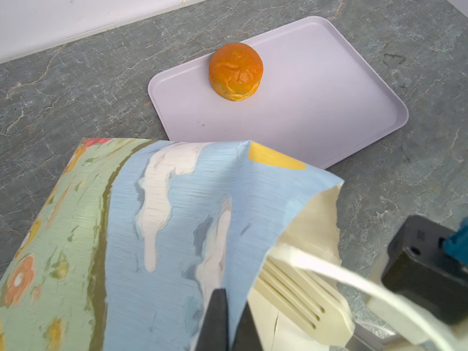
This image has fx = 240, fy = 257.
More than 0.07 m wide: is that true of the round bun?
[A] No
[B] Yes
B
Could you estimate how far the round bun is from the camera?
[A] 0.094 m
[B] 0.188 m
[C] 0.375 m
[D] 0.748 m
C
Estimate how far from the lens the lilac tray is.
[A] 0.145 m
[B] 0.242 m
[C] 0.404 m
C
